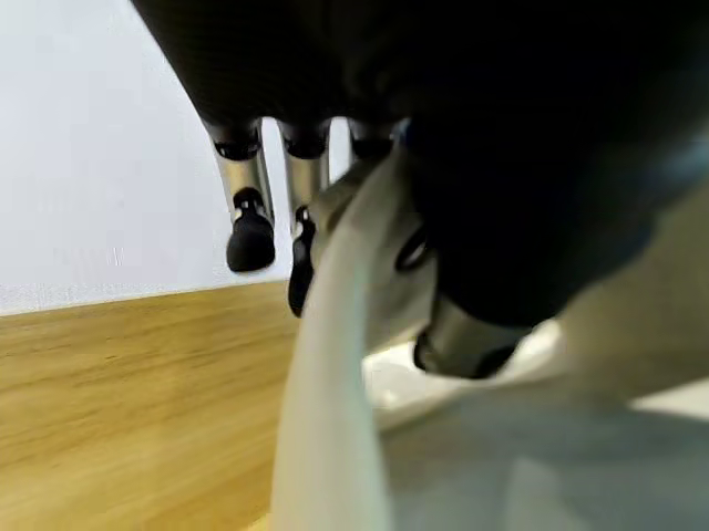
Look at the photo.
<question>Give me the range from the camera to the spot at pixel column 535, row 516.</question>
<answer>approx. 10.8 centimeters</answer>
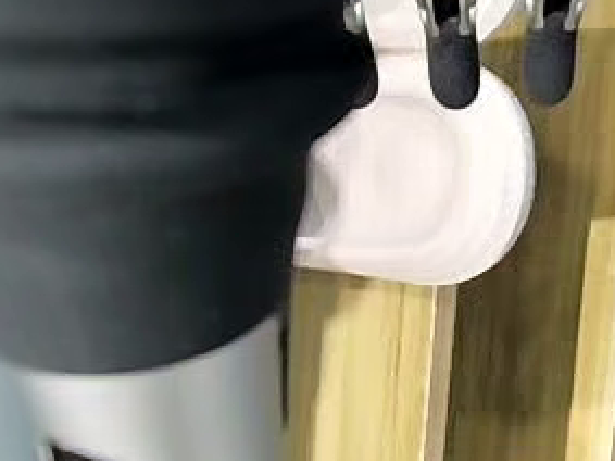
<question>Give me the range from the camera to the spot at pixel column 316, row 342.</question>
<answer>approx. 36.1 centimeters</answer>
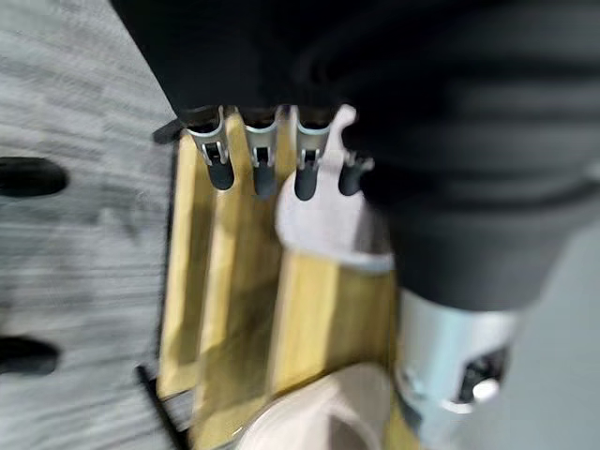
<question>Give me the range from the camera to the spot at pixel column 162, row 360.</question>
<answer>approx. 59.3 centimeters</answer>
